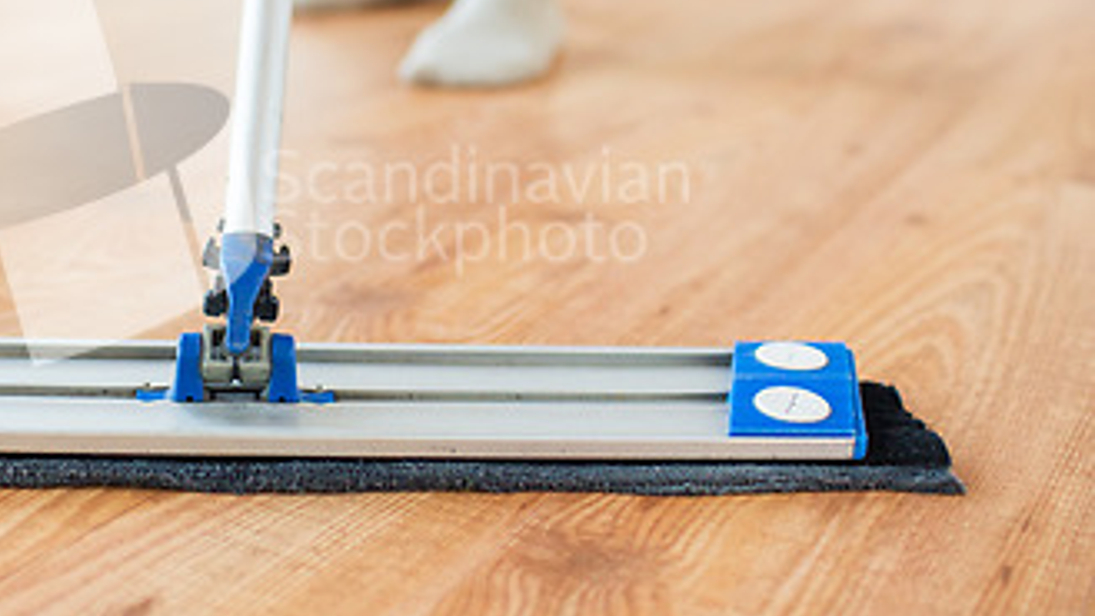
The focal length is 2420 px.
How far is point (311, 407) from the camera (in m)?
1.064
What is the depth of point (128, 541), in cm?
101.8
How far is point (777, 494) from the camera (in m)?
1.067
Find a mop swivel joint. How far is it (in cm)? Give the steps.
Position in the image: (241, 327)
Edges: (231, 394), (251, 234)
Span in pixels = √((251 - 231)² + (394 - 234)²) = 161 px
Physical span ≈ 6.9 cm
Depth = focal length × physical span / span in pixels = 2420 × 6.9 / 161 = 103.7 cm
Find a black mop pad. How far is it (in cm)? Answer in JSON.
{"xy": [214, 474], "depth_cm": 104.5}
